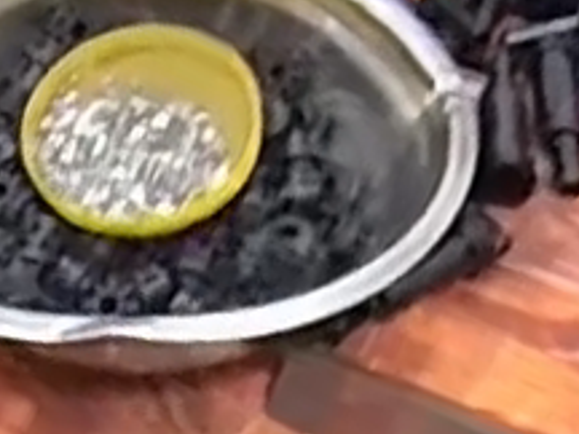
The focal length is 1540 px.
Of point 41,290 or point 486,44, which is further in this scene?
point 486,44

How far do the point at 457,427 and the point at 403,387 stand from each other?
2.1cm

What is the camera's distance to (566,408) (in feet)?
1.760

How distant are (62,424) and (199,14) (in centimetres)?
18.2

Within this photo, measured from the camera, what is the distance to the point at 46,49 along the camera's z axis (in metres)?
0.576

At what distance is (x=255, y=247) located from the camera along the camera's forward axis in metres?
0.545

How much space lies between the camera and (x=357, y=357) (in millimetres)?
536

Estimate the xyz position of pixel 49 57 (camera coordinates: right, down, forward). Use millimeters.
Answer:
(-91, -60, 577)

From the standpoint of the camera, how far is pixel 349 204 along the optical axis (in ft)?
1.845

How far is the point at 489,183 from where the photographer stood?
58.4 cm

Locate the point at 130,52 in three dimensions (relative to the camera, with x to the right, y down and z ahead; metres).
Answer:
(-0.059, -0.061, 0.568)

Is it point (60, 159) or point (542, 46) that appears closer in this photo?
point (60, 159)

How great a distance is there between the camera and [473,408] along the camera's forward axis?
0.530m

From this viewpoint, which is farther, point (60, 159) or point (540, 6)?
point (540, 6)

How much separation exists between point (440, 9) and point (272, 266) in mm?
155

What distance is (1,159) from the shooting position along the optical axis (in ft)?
1.837

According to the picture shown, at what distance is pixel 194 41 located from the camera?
0.567 m

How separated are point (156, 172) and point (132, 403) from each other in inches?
3.25

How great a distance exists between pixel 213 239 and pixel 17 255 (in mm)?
69

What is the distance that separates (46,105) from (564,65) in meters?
0.207

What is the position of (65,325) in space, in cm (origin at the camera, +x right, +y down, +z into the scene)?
(-6.7, 3.3, 45.9)
